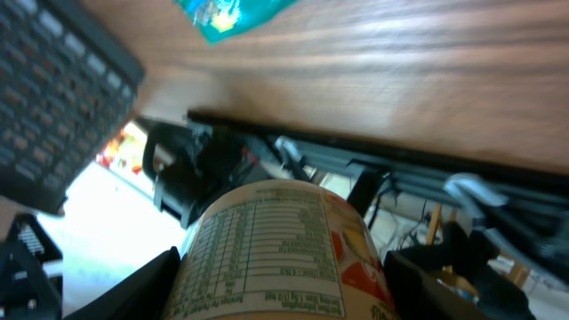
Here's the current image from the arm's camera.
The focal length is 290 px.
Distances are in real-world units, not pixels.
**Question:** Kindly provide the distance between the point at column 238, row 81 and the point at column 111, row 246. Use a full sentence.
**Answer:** The Euclidean distance from the point at column 238, row 81 to the point at column 111, row 246 measures 2.455 m.

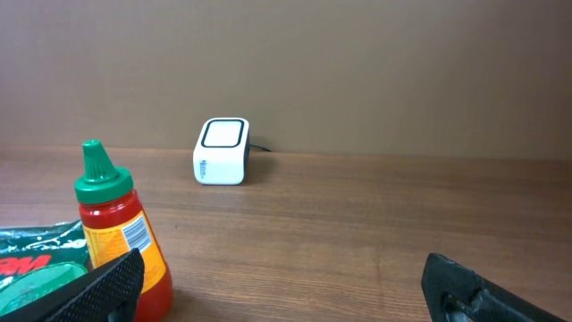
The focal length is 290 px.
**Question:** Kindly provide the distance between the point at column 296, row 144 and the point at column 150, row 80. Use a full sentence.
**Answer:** The Euclidean distance from the point at column 296, row 144 to the point at column 150, row 80 measures 0.338 m.

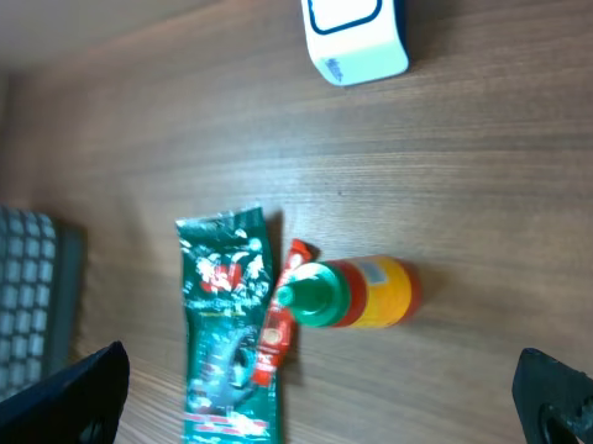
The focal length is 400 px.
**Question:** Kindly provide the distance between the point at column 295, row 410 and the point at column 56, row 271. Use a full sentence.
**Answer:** The Euclidean distance from the point at column 295, row 410 to the point at column 56, row 271 measures 0.439 m.

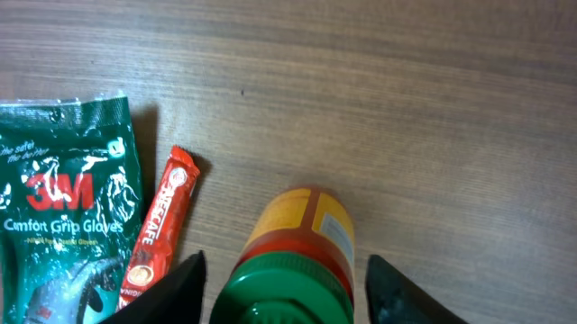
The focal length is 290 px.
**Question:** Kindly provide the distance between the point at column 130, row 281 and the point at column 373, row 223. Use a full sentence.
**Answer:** The Euclidean distance from the point at column 130, row 281 to the point at column 373, row 223 measures 0.194 m.

